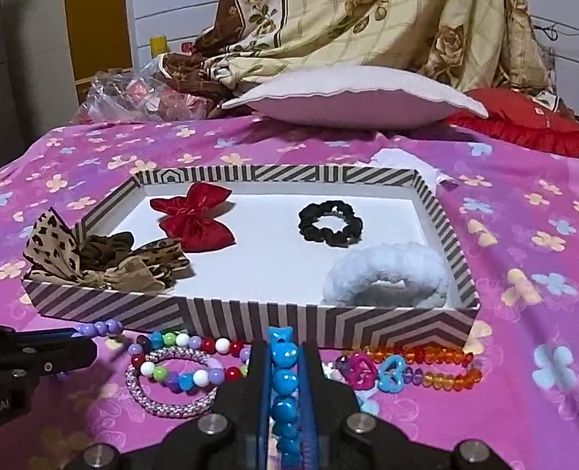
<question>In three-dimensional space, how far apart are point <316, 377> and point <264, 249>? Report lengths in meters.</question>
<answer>Somewhere around 0.226 meters.</answer>
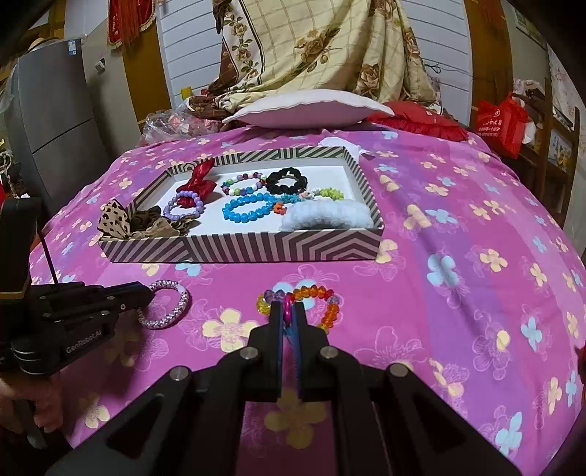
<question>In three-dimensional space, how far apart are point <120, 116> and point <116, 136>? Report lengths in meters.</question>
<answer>Somewhere around 0.176 meters.</answer>
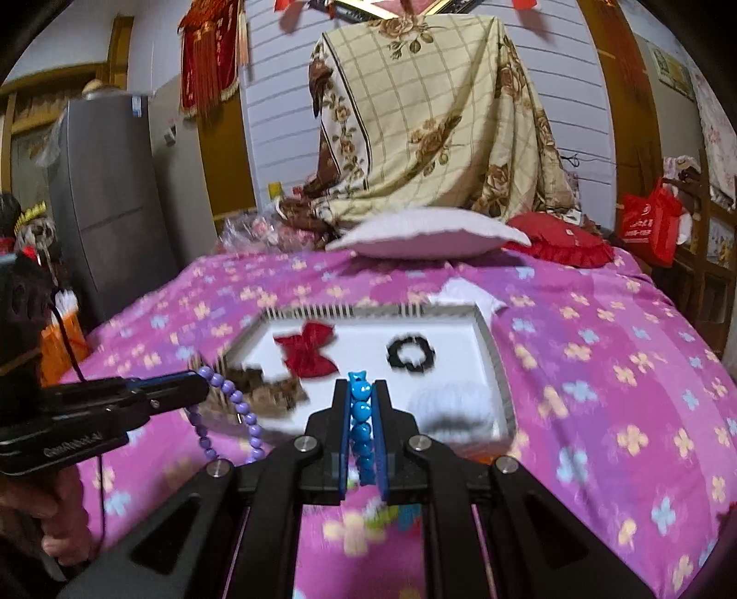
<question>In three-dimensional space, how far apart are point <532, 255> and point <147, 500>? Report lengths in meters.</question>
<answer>Somewhere around 0.852 meters.</answer>
